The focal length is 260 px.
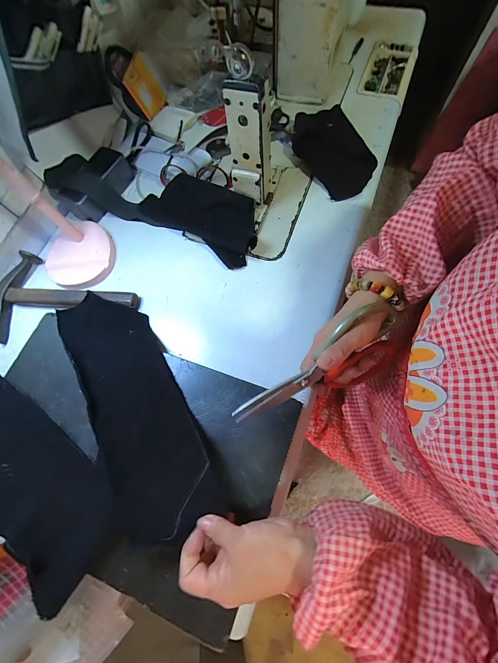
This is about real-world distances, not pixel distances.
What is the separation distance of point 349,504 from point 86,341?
1.216 ft

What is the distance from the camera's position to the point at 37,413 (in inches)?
13.49

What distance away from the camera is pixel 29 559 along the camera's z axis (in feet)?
0.924

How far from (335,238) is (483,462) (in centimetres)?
35.3

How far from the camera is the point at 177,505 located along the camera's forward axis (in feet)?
0.918

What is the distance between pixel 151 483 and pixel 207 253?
1.118 ft

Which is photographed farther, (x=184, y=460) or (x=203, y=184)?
(x=203, y=184)

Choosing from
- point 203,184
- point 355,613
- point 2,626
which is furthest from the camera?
point 203,184

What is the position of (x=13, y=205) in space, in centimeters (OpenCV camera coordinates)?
(-38.2, -20.4, 42.5)

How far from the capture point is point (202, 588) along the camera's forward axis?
223mm

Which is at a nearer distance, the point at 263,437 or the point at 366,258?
the point at 366,258

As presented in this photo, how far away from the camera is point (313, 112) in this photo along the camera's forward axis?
1.791ft

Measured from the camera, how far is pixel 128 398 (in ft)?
1.102

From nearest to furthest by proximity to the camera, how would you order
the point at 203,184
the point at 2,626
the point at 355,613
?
the point at 355,613, the point at 2,626, the point at 203,184

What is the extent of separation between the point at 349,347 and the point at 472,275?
0.364 ft

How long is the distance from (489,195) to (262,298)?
27.1cm

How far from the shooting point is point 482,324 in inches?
7.16

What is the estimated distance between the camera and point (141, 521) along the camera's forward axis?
27.7 cm

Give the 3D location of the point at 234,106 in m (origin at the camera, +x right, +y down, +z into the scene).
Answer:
(-0.017, -0.271, 0.321)

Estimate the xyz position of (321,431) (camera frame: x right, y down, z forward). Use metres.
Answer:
(0.120, 0.166, 0.433)

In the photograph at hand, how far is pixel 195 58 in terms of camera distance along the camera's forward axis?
519 mm

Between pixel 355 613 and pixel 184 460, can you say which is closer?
pixel 355 613

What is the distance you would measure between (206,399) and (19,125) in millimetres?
415
